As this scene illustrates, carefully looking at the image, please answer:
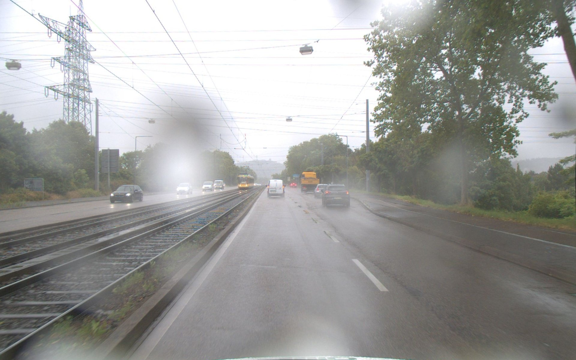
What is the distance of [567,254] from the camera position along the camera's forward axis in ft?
32.6

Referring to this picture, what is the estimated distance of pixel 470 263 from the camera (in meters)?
9.87

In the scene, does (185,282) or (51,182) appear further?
(51,182)

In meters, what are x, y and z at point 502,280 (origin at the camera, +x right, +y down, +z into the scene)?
(3.45, 1.63, 7.96)

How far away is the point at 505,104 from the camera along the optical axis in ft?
78.9

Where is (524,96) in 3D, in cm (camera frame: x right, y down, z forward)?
(1100, -365, 2296)

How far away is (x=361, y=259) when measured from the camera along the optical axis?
406 inches

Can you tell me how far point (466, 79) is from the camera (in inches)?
912

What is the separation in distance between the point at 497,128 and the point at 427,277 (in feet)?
49.0

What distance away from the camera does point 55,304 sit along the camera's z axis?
713 centimetres

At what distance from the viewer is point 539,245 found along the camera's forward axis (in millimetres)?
11266

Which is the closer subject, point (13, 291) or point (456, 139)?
point (13, 291)

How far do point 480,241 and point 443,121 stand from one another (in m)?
12.1

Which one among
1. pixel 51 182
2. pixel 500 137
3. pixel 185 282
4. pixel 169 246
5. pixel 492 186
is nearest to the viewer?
pixel 185 282

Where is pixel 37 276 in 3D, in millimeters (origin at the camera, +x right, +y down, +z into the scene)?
(-4739, 1763, 8991)

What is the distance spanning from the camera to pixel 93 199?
56134mm

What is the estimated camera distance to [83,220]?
22583 millimetres

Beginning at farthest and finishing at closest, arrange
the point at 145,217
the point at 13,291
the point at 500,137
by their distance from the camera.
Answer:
1. the point at 145,217
2. the point at 500,137
3. the point at 13,291

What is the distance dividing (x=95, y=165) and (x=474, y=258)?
68547 mm

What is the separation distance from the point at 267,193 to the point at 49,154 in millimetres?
26456

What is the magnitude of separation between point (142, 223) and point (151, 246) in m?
9.42

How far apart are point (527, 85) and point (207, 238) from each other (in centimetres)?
1747

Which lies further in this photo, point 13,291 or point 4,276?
point 4,276
